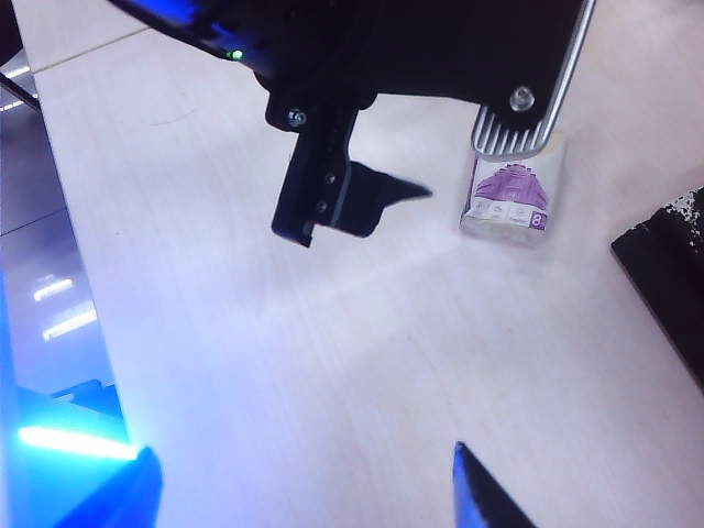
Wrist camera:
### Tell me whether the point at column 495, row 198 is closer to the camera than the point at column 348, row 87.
No

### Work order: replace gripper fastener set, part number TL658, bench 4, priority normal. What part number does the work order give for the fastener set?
TL658

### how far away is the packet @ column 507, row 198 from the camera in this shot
0.312 m

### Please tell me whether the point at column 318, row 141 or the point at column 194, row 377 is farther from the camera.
The point at column 194, row 377

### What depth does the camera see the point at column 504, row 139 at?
0.159 m

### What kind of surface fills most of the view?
A pale, light wood-look tabletop

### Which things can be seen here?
Black gripper parts, a small white and purple packet, a dark object at the right edge and a glowing blue light.

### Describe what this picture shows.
A black mechanical gripper hangs over a pale tabletop with a small white and purple packet on it, and a bright blue light glows at the lower left.

